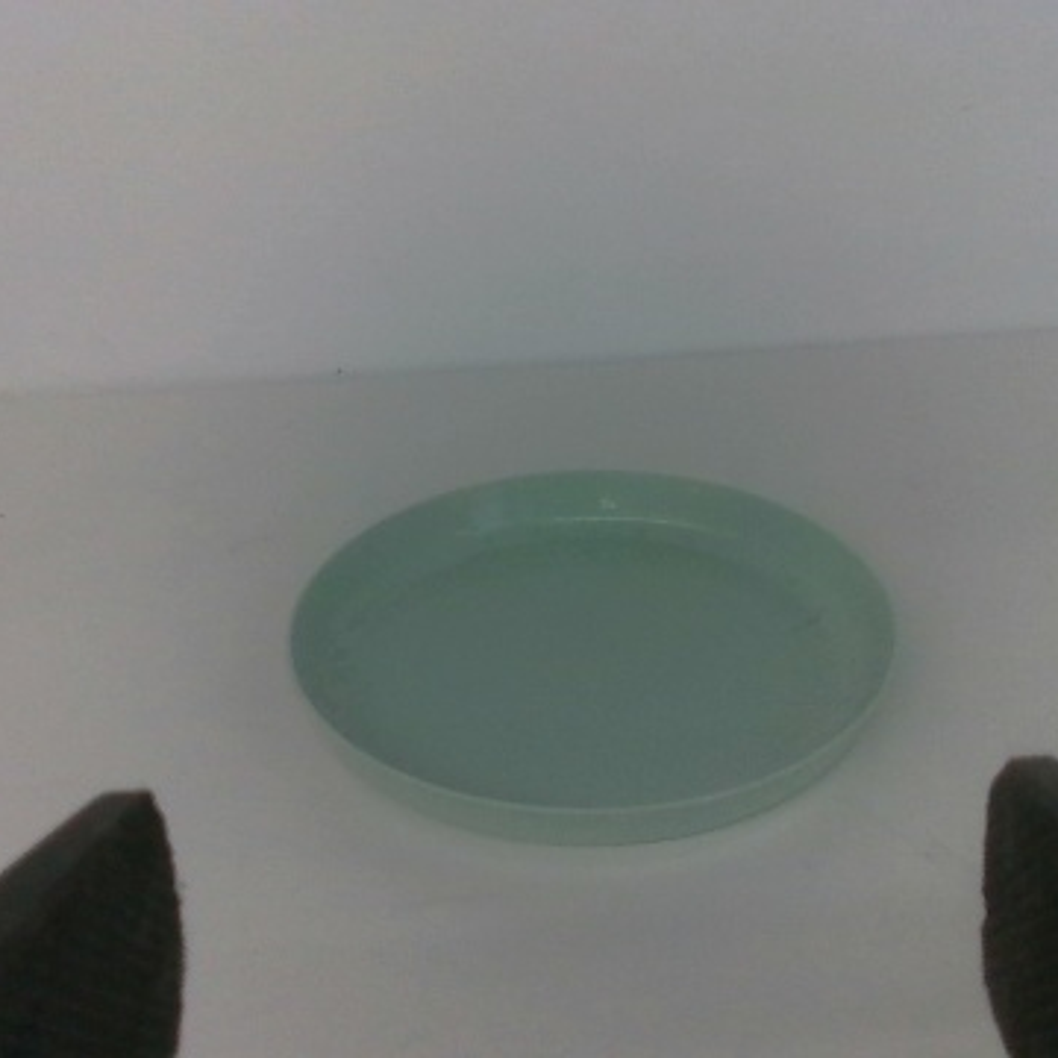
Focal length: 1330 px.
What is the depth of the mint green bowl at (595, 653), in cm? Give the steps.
Physical size ≈ 18.1 cm
Edges: (292, 658), (891, 658)
Size in pixels = 891 − 292 = 599 px
Depth = focal length × physical size ÷ size in pixels = 1330 × 18.1 ÷ 599 = 40.2 cm
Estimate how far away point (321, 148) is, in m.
0.576
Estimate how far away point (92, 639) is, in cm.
44.4
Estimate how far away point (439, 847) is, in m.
0.351
